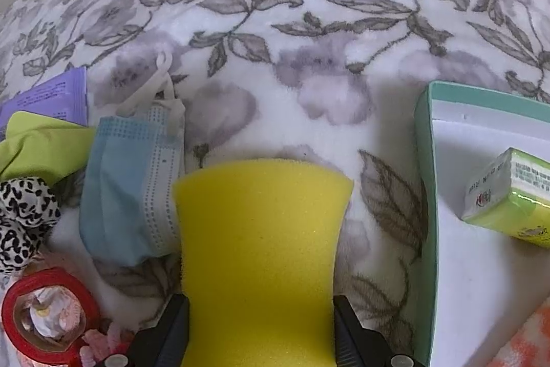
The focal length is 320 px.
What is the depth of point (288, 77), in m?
0.170
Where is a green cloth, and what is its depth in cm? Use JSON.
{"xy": [45, 147], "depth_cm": 15.3}
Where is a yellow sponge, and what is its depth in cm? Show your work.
Position in the image: (259, 224)
Edge pixels: (182, 283), (332, 283)
Apparent span = 332 - 182 = 150 px
Physical span: about 5.9 cm
Depth = focal length * physical span / apparent span = 320 * 5.9 / 150 = 12.6 cm
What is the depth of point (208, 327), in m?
0.113
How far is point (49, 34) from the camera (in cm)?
25.7
